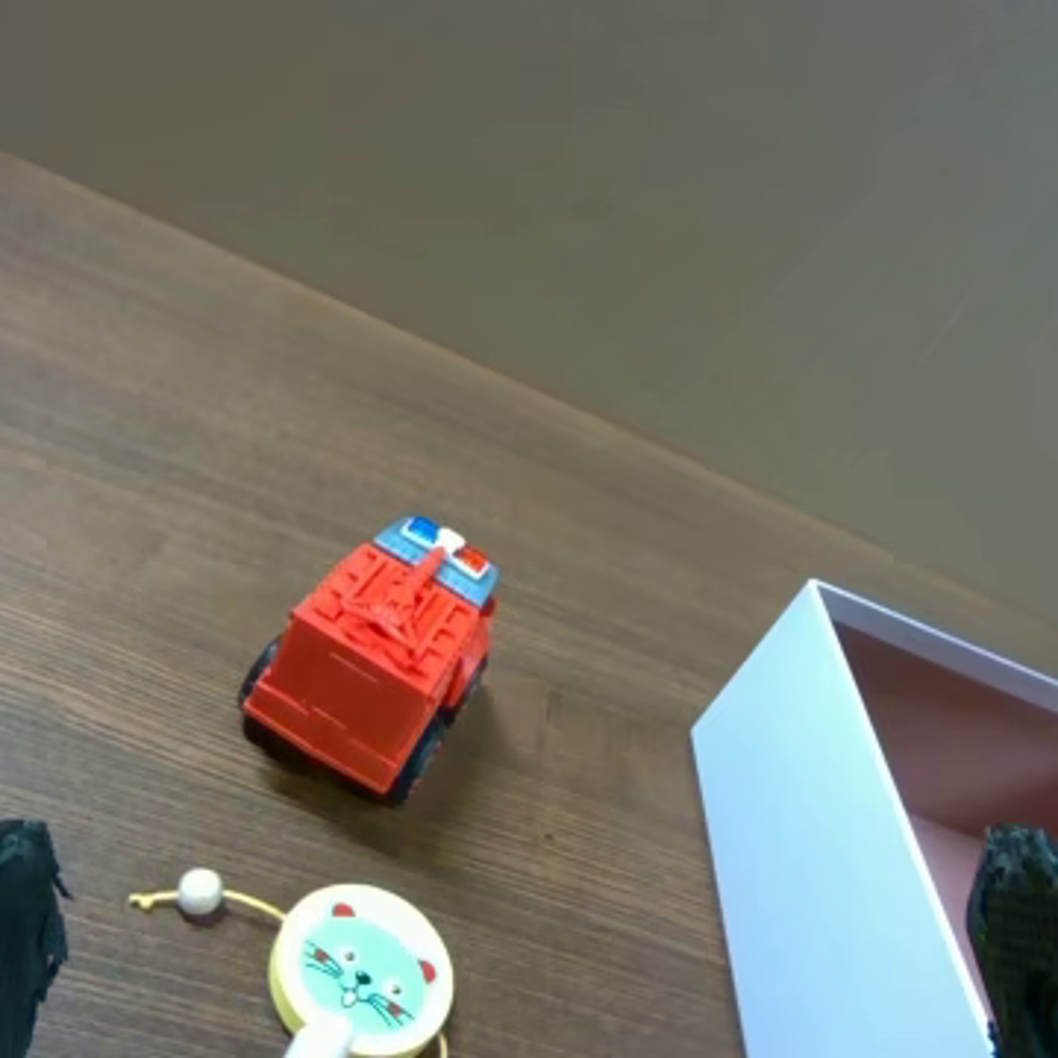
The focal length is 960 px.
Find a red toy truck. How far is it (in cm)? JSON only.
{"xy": [362, 677], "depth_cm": 27.0}
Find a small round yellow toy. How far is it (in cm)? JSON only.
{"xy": [357, 956], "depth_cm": 25.7}
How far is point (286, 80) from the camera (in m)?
0.53
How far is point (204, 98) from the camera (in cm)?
54.3
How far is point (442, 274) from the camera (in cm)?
59.0
